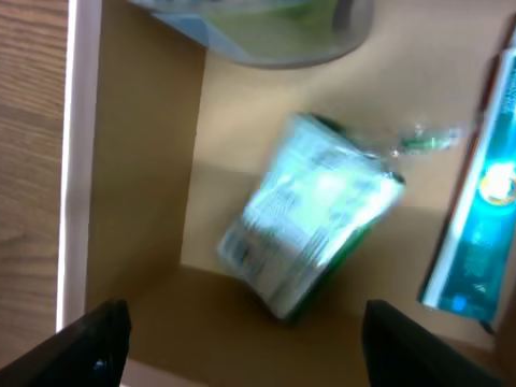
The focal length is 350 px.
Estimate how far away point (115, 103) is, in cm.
12.8
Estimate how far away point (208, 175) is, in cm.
20.9
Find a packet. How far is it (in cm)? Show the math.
Position in the image: (313, 219)
Edges: (239, 278), (356, 146)
Size in the image = sqrt((356 - 239)^2 + (278 - 146)^2) = 176 px
True size ≈ 9.0 cm
Depth = focal length * true size / size in the image = 350 * 9.0 / 176 = 17.9 cm
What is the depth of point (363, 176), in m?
0.157
